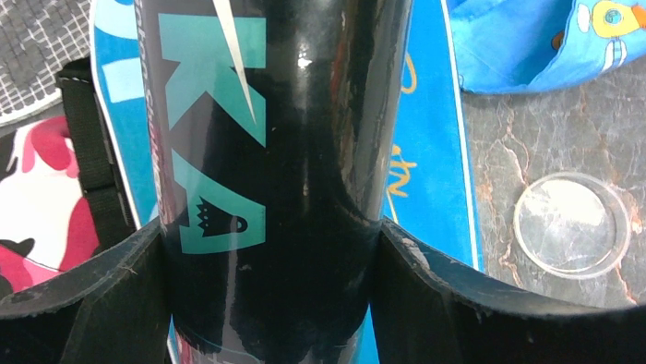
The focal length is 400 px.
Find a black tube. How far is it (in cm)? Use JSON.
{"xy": [272, 161], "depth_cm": 8.2}
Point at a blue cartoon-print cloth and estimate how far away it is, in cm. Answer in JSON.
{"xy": [555, 6], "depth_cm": 25.5}
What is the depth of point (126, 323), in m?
0.088
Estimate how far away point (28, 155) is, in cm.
28.0
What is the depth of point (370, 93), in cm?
8.2
